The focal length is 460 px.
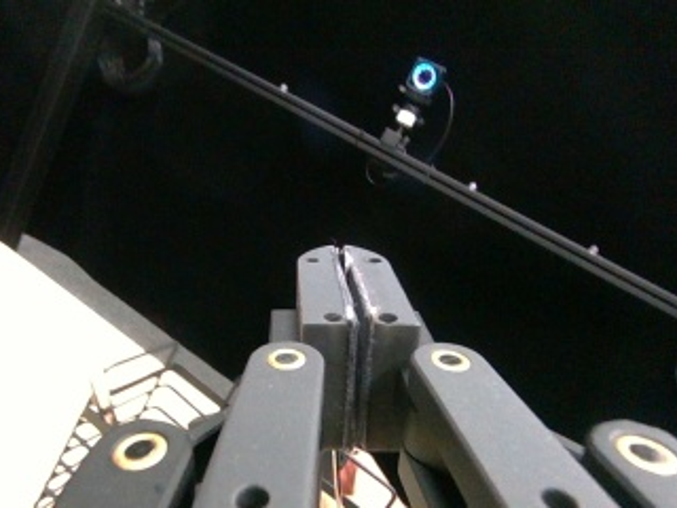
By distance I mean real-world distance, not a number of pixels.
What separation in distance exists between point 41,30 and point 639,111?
1596 millimetres

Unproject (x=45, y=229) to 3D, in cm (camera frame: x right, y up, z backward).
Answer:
(-105.4, 8.8, -155.8)

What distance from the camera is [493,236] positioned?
3.921ft

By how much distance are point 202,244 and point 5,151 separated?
68.0cm

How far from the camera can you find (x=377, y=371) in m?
0.082

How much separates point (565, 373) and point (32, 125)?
5.548 feet

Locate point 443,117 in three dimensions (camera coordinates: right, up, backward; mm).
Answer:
(265, 349, -1202)

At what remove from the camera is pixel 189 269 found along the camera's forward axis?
1.435m

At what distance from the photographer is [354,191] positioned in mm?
1276

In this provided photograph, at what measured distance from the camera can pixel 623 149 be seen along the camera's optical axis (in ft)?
3.663

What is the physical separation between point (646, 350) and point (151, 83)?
154.7 cm

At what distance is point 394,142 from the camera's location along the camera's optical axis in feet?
3.868

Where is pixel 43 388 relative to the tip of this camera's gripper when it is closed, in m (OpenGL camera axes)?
(-0.256, -0.110, -0.262)

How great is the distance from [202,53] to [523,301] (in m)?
1.098

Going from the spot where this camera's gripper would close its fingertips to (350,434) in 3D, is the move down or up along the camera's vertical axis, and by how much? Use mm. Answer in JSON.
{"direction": "down", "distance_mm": 26}

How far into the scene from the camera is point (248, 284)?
138.6 centimetres

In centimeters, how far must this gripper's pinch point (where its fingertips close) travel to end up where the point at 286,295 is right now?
126.0

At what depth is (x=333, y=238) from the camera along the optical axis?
1.306 meters

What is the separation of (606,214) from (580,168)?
12.4 cm

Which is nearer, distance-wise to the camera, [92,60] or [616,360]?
[616,360]

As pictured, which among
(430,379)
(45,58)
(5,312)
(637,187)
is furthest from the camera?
(45,58)

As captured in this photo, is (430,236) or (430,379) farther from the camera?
(430,236)

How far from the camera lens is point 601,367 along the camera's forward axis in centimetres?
116.9

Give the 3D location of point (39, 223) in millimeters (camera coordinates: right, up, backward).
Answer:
(-1079, 111, -1560)

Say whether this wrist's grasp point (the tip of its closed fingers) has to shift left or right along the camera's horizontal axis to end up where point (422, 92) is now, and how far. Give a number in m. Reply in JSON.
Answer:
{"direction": "right", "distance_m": 0.205}

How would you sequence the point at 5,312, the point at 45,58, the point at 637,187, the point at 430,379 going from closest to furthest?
the point at 430,379, the point at 5,312, the point at 637,187, the point at 45,58
